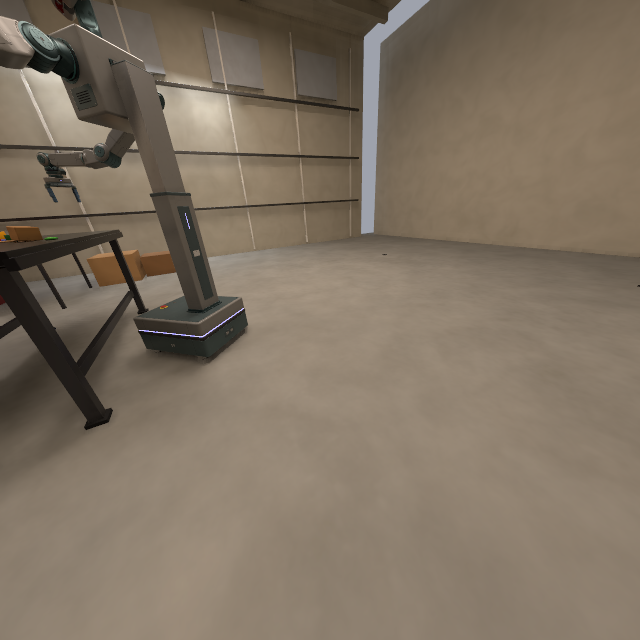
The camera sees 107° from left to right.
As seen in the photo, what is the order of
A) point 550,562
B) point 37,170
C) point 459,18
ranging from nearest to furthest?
point 550,562
point 37,170
point 459,18

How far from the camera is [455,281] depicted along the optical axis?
249.9 centimetres

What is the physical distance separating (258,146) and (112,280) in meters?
3.650

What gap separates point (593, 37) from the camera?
9.117 feet

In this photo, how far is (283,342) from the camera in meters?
1.569

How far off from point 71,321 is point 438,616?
10.139ft

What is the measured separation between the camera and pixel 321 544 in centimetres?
61.6

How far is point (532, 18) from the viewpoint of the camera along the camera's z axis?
124.25 inches

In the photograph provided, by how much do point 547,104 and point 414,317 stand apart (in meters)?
4.108

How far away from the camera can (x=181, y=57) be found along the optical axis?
375.1 cm

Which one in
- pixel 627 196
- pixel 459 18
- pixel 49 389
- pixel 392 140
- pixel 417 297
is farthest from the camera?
pixel 392 140

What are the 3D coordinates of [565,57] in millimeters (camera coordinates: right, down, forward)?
(3158, -3376, 2998)

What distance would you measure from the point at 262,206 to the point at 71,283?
346.9cm

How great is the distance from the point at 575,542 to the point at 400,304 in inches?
63.02

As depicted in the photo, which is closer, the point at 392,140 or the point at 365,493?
the point at 365,493

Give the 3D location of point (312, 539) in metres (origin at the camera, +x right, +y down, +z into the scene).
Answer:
(-0.020, 0.590, 0.626)

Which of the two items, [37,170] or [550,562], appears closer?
[550,562]

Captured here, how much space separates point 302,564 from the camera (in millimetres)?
583

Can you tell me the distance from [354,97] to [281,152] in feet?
7.090

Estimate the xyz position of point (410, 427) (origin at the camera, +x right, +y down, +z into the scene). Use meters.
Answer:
(0.356, 0.423, 0.918)

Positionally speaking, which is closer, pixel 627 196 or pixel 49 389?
pixel 49 389

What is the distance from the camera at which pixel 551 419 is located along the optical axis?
0.911 metres

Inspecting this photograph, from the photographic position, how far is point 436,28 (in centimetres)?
416.4
